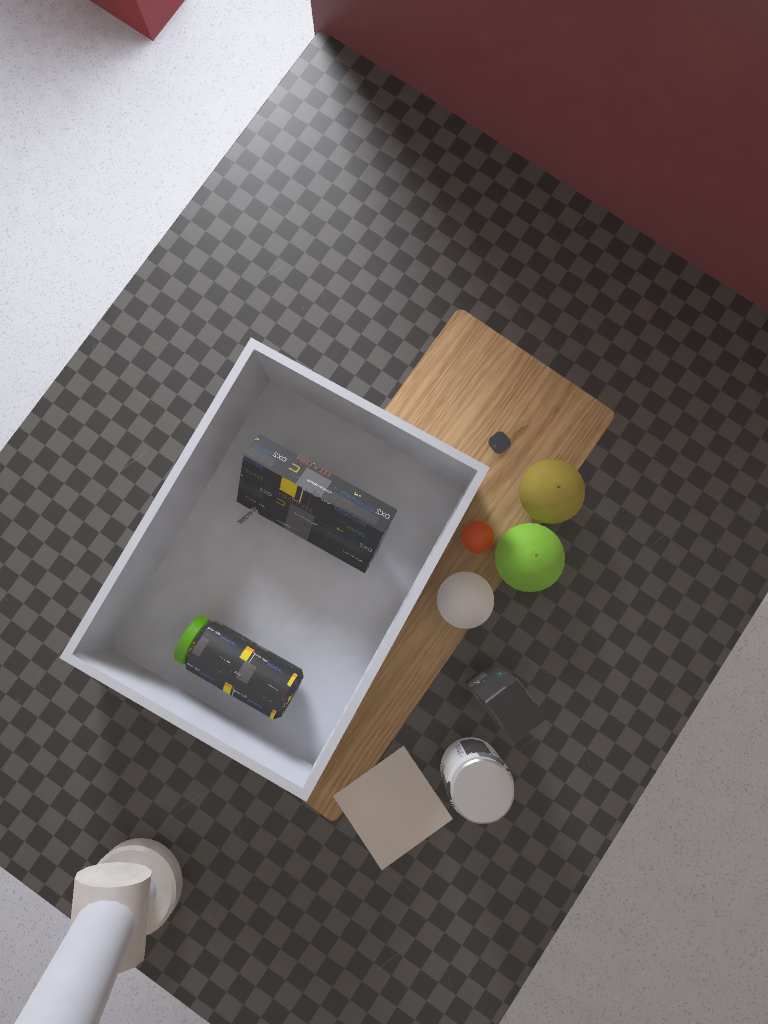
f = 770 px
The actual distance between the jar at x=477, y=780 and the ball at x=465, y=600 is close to eight inches.
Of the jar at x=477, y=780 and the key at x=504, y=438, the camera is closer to the jar.
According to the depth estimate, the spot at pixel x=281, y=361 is thirty-four inches from the camera.
